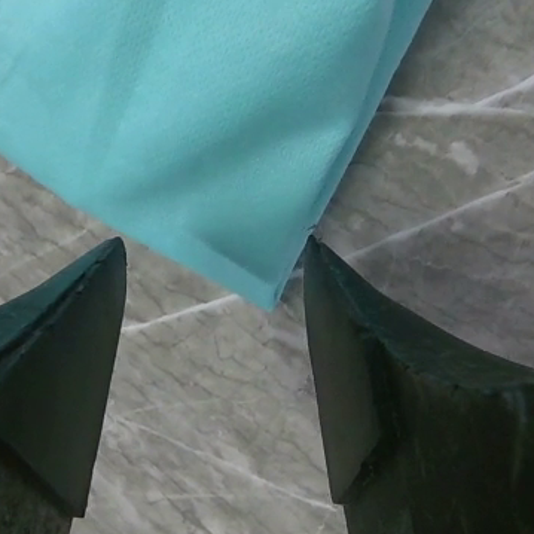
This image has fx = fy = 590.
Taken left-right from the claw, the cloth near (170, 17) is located 0.01 meters left.
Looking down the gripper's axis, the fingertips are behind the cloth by 0.03 meters.
